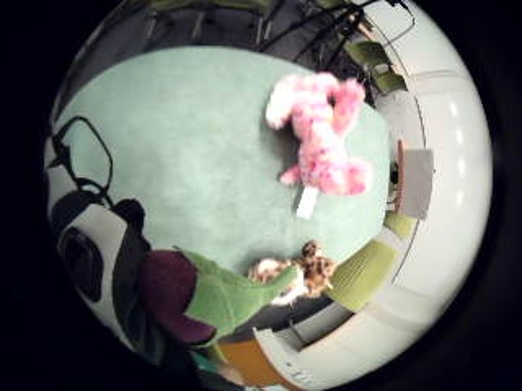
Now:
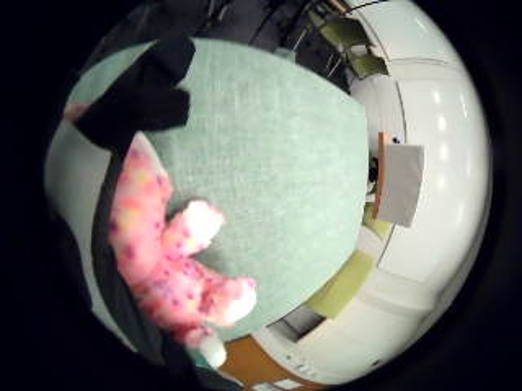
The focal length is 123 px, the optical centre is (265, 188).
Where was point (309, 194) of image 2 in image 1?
[357, 156]
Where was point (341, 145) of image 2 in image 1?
[369, 139]
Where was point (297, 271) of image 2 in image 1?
[352, 204]
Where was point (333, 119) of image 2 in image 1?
[365, 125]
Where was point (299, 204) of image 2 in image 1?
[354, 159]
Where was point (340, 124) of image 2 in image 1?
[368, 128]
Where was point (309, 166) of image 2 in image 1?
[357, 143]
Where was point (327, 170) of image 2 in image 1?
[363, 148]
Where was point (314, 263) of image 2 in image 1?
[359, 205]
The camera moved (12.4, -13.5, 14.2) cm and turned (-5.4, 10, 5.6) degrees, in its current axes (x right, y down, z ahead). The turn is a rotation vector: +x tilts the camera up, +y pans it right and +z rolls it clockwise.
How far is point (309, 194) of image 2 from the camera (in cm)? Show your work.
Same point in image 1: (357, 156)
Lens distortion: too large to triangulate
Depth by eye ≈ 14.6 cm
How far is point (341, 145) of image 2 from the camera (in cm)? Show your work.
Same point in image 1: (369, 139)
Lens distortion: too large to triangulate
Depth by eye ≈ 16.6 cm
